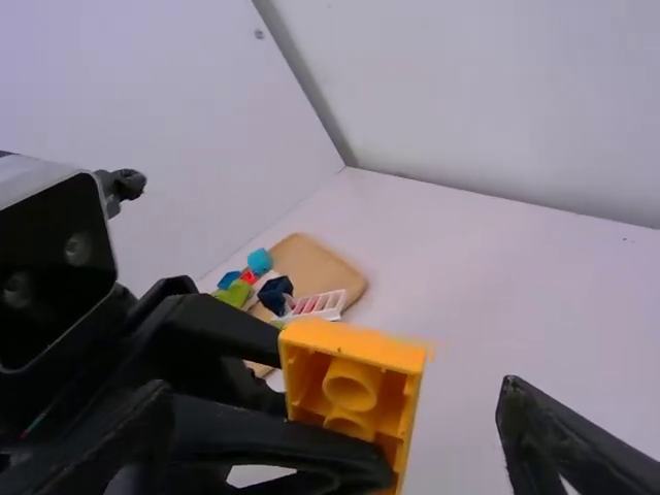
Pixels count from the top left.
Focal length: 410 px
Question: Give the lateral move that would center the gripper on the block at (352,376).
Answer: Looks like 0.4 cm to the right.

